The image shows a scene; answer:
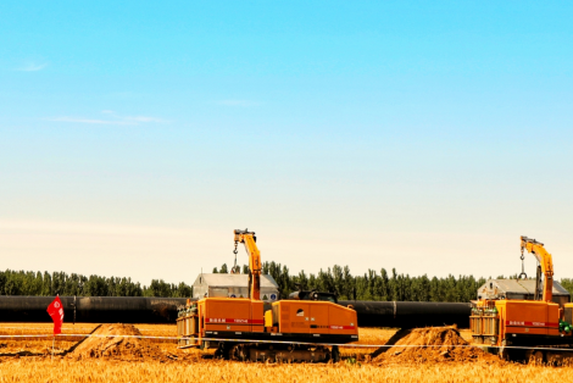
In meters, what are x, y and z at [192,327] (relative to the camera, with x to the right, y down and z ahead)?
(-3.24, 4.70, 34.49)

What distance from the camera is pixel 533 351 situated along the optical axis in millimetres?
35161

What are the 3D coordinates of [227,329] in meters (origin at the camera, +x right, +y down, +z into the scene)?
(-1.93, 4.55, 32.83)

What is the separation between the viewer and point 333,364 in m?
32.4

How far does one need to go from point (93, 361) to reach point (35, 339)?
9.21 meters

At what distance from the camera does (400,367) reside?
30.9m

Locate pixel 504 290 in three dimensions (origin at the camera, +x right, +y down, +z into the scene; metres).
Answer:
(8.18, 3.75, 37.36)

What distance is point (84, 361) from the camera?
31.9 metres

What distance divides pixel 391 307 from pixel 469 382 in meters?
22.8

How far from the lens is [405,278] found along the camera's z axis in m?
67.5

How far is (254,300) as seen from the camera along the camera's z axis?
33670mm

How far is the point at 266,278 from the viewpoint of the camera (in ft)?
116

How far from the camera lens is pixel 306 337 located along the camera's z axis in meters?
33.6

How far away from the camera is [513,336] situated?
34658mm

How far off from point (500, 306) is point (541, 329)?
5.39ft
